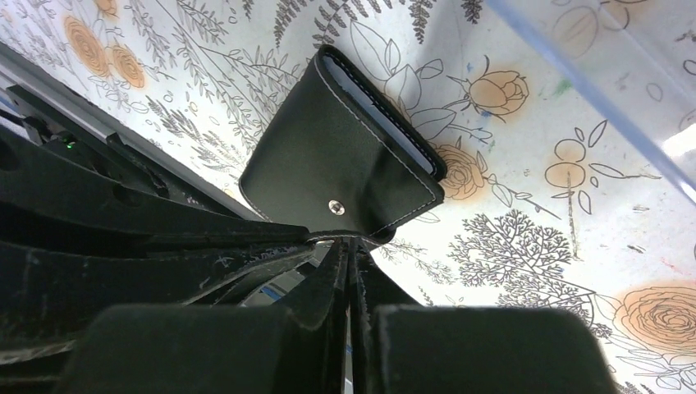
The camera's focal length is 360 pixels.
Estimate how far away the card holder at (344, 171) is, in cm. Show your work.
Actual size ≈ 7.6 cm
Edges: (278, 111), (395, 228)
Size in the image = √((395 - 278)² + (228 - 111)²) = 165 px
Distance = focal length · actual size / size in the image = 360 · 7.6 / 165 = 16.6 cm
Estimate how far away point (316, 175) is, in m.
0.170
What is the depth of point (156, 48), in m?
0.202
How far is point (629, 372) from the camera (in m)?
0.166
